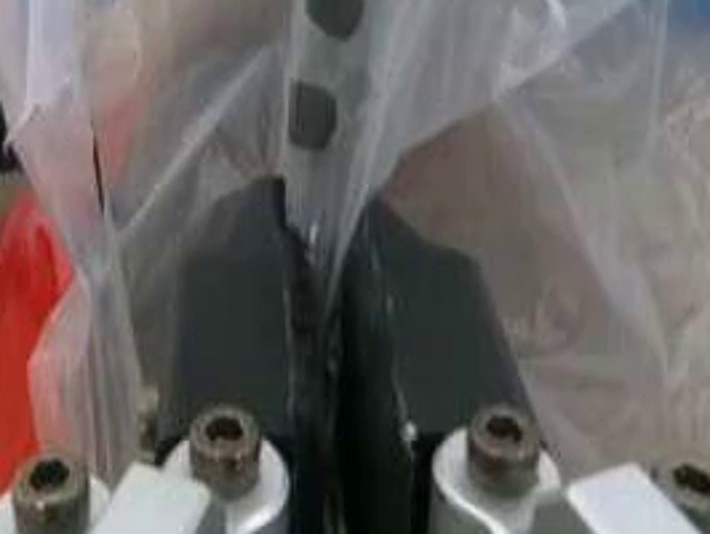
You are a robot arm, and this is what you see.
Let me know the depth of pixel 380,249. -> roughly 11.5 centimetres
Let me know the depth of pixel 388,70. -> roughly 12.6 centimetres
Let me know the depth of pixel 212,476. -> roughly 8.5 centimetres
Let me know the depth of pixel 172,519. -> roughly 7.4 centimetres
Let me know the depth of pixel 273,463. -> roughly 8.8 centimetres
